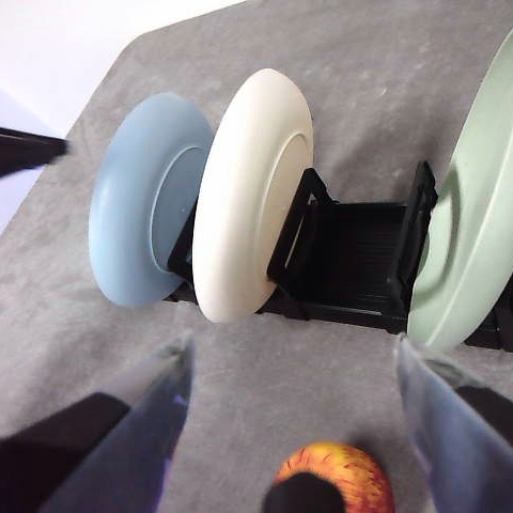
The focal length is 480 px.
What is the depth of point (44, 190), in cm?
83.1
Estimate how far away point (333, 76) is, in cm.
58.2
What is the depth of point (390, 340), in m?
0.376
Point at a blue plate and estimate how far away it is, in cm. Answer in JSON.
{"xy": [150, 176], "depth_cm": 38.6}
